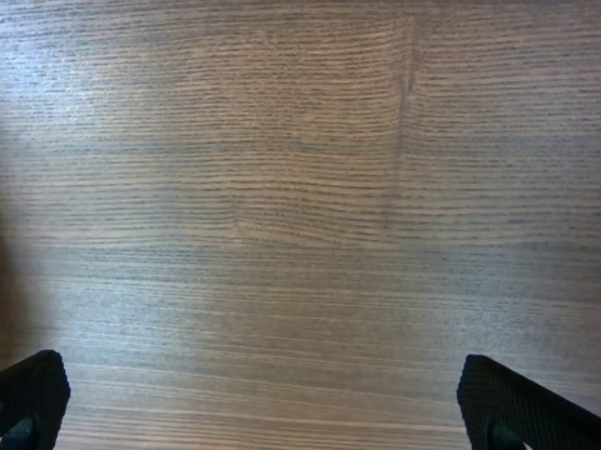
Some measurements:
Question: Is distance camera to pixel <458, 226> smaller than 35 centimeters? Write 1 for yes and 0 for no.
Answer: 1

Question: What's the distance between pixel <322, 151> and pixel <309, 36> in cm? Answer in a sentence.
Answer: My estimate is 4.9 centimeters.

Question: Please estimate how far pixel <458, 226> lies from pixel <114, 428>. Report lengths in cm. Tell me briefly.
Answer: roughly 25.4 centimeters

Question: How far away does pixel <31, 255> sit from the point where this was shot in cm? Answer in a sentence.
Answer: The depth is 21.7 centimeters.

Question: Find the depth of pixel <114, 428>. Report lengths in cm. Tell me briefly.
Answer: Somewhere near 26.6 centimeters.

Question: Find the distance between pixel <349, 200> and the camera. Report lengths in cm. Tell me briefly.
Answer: Roughly 19.7 centimeters.

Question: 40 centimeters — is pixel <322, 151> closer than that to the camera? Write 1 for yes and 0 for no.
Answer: 1

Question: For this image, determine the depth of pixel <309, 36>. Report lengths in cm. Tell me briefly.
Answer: 17.0 centimeters from the camera.

